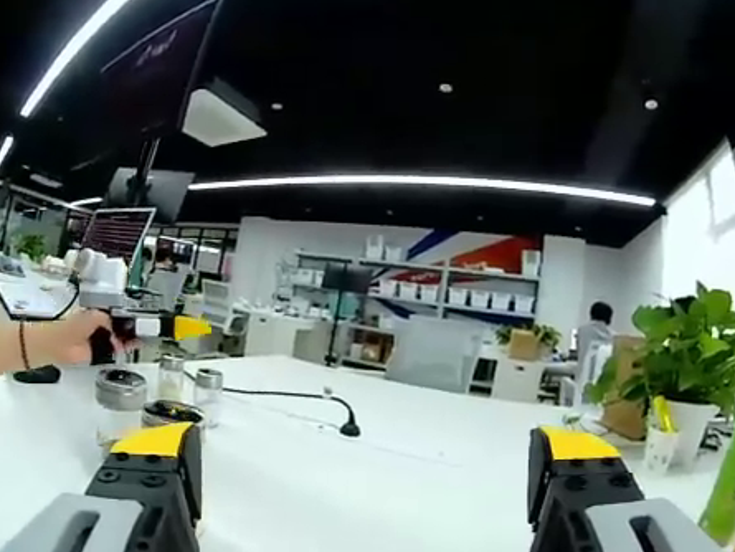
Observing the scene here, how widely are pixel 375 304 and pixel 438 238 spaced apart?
145.0 centimetres

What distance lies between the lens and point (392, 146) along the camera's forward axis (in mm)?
3453

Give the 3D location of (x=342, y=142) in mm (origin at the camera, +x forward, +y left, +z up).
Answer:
(3505, 263, 1410)

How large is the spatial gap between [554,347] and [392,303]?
2.901m

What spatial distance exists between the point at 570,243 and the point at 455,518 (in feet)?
17.281

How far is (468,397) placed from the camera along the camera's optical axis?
3.449 ft

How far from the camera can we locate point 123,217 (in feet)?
2.249

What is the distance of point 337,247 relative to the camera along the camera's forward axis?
5.561m

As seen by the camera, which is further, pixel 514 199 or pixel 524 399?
pixel 514 199

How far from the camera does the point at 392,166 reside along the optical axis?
3.937m

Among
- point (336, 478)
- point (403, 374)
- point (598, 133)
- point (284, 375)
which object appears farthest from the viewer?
point (598, 133)

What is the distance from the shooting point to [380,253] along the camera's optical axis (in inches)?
216.53

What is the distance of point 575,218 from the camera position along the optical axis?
4417 millimetres

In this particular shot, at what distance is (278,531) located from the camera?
263mm

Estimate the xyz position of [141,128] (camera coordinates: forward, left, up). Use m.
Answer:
(0.573, 0.477, 0.311)

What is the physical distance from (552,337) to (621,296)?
2477mm

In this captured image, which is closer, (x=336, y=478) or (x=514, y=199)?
(x=336, y=478)

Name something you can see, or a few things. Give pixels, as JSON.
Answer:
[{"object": "thin dark band", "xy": [22, 346]}]
